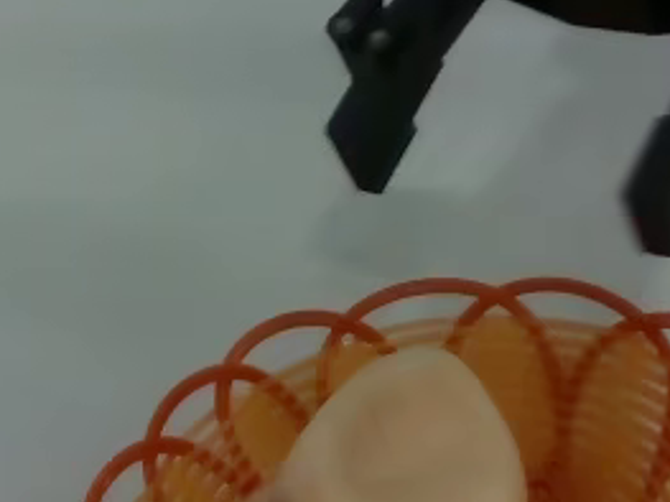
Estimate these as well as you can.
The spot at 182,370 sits 0.404 m from the camera.
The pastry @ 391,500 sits 0.290 m from the camera.
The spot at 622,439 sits 0.347 m from the camera.
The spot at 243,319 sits 0.423 m from the camera.
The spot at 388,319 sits 0.373 m from the camera.
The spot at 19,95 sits 0.556 m from the camera.
